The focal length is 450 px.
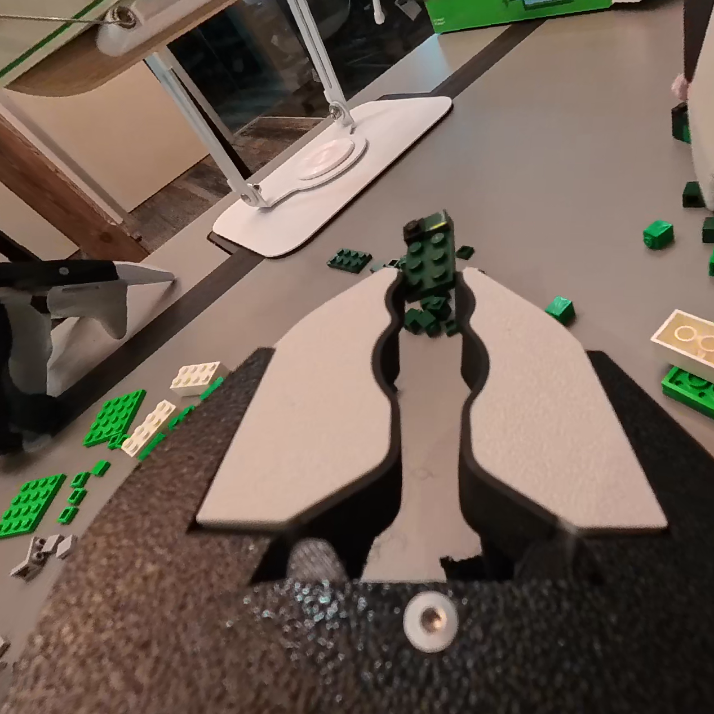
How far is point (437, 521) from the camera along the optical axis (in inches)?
6.58

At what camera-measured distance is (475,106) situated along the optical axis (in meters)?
0.361

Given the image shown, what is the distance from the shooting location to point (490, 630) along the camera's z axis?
0.167 ft

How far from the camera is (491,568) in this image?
148 mm

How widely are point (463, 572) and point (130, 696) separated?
0.121 metres

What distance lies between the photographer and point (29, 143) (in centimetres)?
201.3

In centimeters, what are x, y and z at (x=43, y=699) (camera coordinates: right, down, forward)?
(-3.1, 3.4, 5.7)

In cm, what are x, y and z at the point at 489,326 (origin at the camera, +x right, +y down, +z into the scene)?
(3.1, -0.7, 9.8)

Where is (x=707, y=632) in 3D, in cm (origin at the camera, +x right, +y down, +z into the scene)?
(4.1, 3.1, 5.0)

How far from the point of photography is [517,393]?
8.2 cm

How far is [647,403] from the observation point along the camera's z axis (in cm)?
7.7

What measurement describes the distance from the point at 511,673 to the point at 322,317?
0.076 meters

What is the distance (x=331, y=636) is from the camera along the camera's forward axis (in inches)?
2.08

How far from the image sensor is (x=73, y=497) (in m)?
0.291
